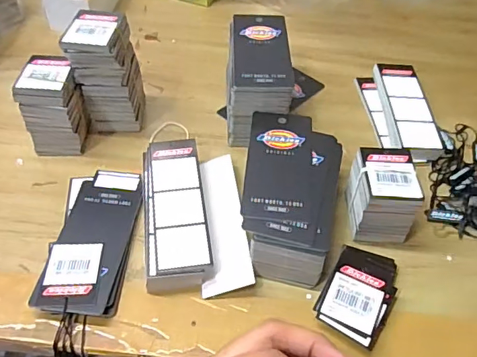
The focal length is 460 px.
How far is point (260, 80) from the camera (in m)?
0.399
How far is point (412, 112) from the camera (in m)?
0.427
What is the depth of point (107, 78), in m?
0.376
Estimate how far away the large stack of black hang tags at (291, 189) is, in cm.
35.4
